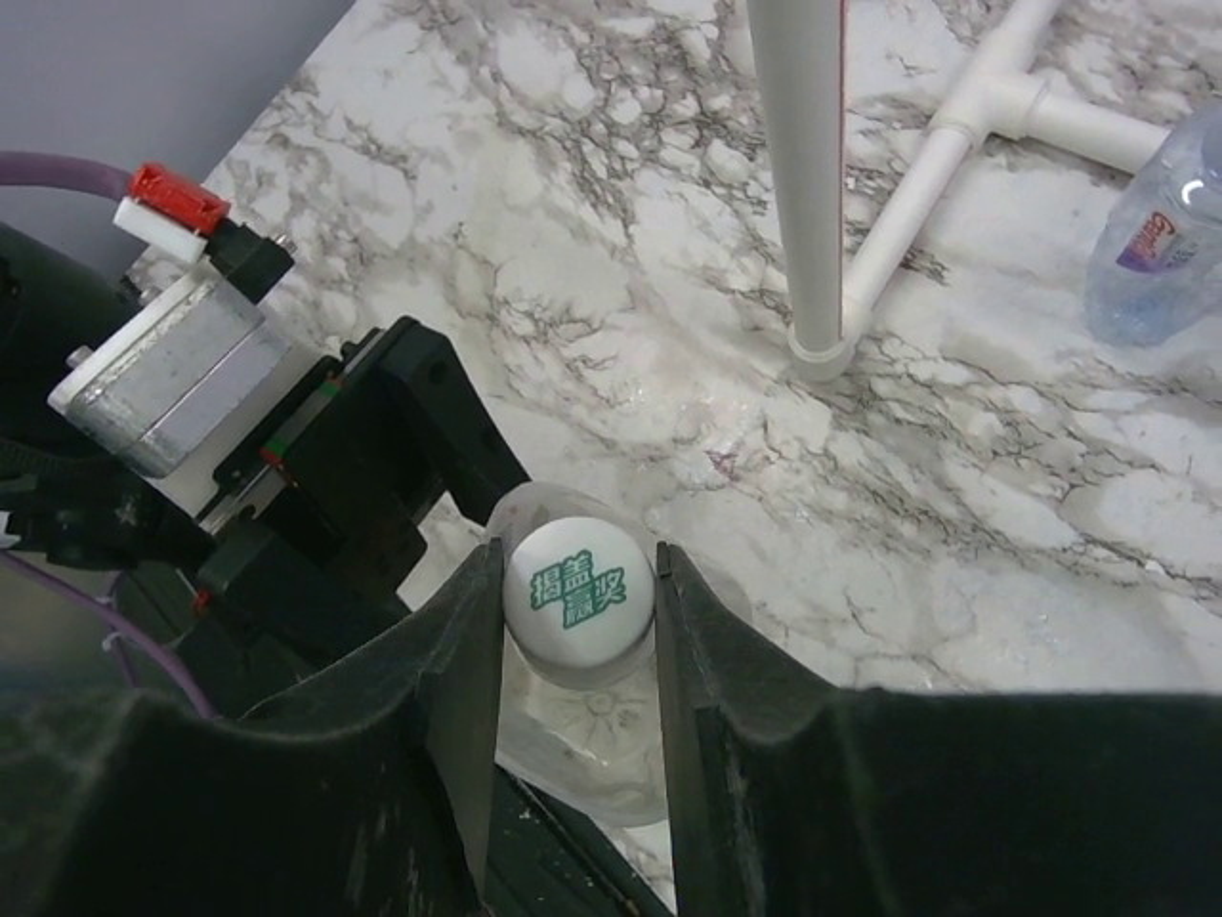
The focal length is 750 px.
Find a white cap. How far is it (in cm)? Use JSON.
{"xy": [579, 574], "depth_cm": 13.8}
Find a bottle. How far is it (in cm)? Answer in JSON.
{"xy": [1152, 276], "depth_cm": 33.2}
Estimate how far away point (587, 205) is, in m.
0.530
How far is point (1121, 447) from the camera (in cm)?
39.8
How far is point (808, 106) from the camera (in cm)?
21.1
